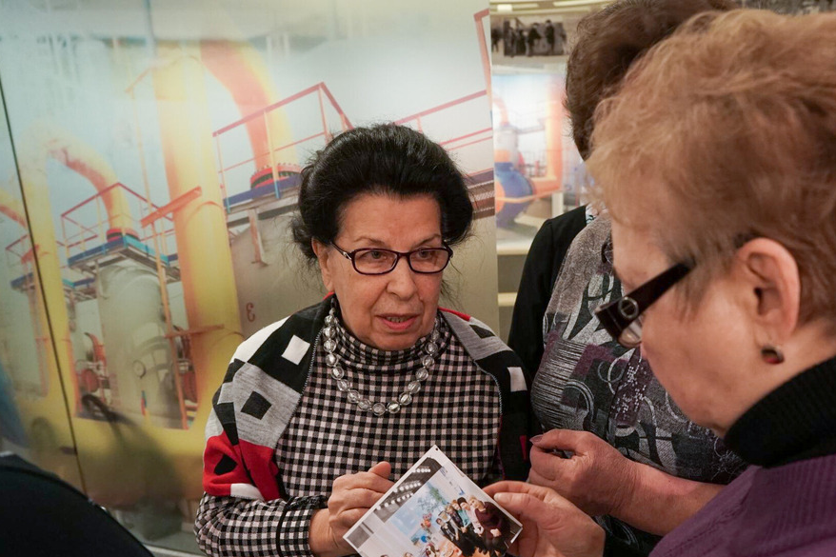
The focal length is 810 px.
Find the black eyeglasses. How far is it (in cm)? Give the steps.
Position in the image: (393, 257)
Endpoints: (330, 246), (449, 260)
Size in the image = √((449 - 330)² + (260 - 246)²) = 120 px
Real size ≈ 14.3 cm
Depth = focal length × real size / size in the image = 810 × 14.3 / 120 = 96.5 cm
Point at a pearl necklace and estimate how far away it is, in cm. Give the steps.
Position in the image: (356, 394)
Endpoints: (324, 358), (420, 384)
Size in the image = √((420 - 324)² + (384 - 358)²) = 99 px
Real size ≈ 12.4 cm
Depth = focal length × real size / size in the image = 810 × 12.4 / 99 = 101.5 cm
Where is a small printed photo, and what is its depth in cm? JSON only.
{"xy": [435, 535], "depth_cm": 87.9}
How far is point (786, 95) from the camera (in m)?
0.504
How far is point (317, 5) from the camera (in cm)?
134.3
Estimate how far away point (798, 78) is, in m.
0.506
